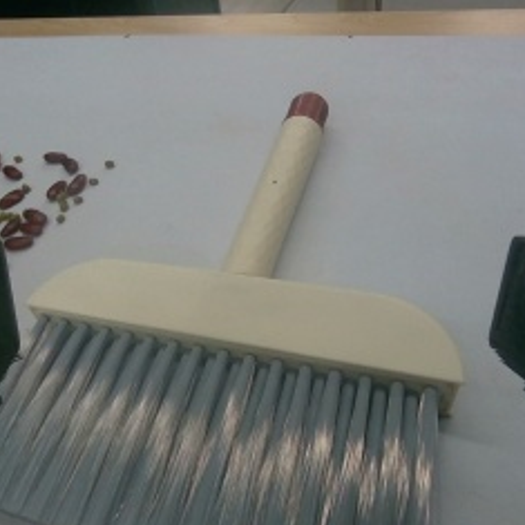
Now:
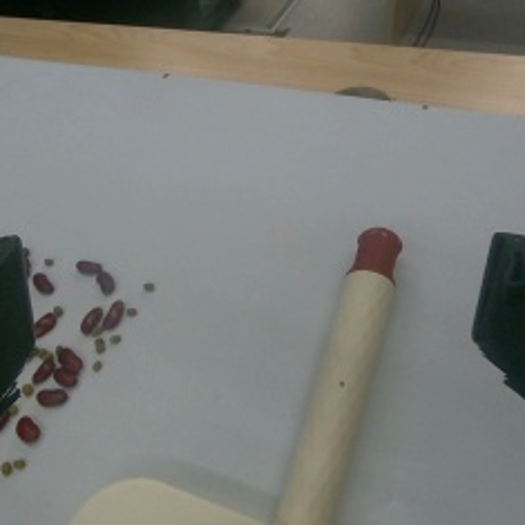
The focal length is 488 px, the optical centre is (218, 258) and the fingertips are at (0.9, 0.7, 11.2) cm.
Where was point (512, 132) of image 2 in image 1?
[425, 44]
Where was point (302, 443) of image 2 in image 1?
[242, 228]
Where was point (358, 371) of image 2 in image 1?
[290, 174]
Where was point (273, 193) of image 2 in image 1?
[220, 97]
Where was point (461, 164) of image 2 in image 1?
[381, 65]
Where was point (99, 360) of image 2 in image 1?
[63, 215]
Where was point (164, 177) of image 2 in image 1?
[123, 96]
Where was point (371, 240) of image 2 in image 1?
[302, 100]
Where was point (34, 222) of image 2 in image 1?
[3, 135]
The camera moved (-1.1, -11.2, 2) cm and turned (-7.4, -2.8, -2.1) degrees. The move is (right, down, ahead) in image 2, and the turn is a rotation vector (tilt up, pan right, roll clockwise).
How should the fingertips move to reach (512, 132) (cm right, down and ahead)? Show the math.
In image 1: (425, 44)
Lens distortion: small
Corrected for the turn = (425, 44) rotated by (7.4, 2.8, 2.1) degrees = (479, -33)
Parallax in y = -33 − 132 = -165 px
Pixels from centre = -33 − 258 = -291 px
Depth = (focal length × move down − pixels from centre × move ahead) ÷ parallax = (488 × (-11.2) − (-291) × 2) ÷ (-165) = (-5465.6 − (-582)) ÷ (-165) = -4883.6 ÷ (-165) = 29.6 cm
Right of the camera ≈ 18.1 cm
Down from the camera ≈ -7.7 cm
From the fingertips = (right, down, depth) − fingertips = (18.1, -7.7, 29.6) − (0.9, 0.7, 11.2) = (17.2, -8.4, 18.4) cm
Between the fingers? no
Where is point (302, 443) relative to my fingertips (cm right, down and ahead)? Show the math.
In image 1: (242, 228)
Lens distortion: small
Corrected for the turn = (242, 228) rotated by (7.4, 2.8, 2.1) degrees = (269, 165)
Parallax in y = 165 − 443 = -278 px
Pixels from centre = 165 − 258 = -93 px
Depth = (focal length × move down − pixels from centre × move ahead) ÷ parallax = (488 × (-11.2) − (-93) × 2) ÷ (-278) = (-5465.6 − (-186)) ÷ (-278) = -5279.6 ÷ (-278) = 19.0 cm
Right of the camera = (x − centre x) × depth ÷ focal length = (302 − 218) × 19.0 ÷ 488 = 3.3 cm
Down from the camera = (y − centre y) × depth ÷ focal length = (443 − 258) × 19.0 ÷ 488 = 7.2 cm
From the fingertips = (right, down, depth) − fingertips = (3.3, 7.2, 19.0) − (0.9, 0.7, 11.2) = (2.4, 6.5, 7.8) cm
Between the fingers? no
